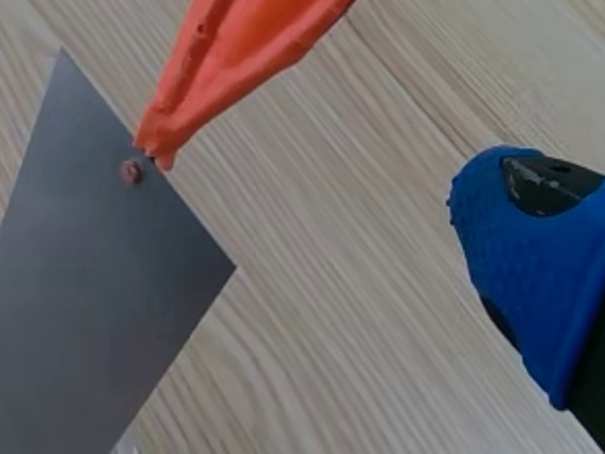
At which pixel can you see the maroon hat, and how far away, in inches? I can't spot any maroon hat.
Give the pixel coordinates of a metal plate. (71, 322)
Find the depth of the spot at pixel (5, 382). It's about 6.4 inches away.
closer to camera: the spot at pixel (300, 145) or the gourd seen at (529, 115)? This image doesn't seem to have a gourd in it.
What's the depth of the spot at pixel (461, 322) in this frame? 9.6 inches.
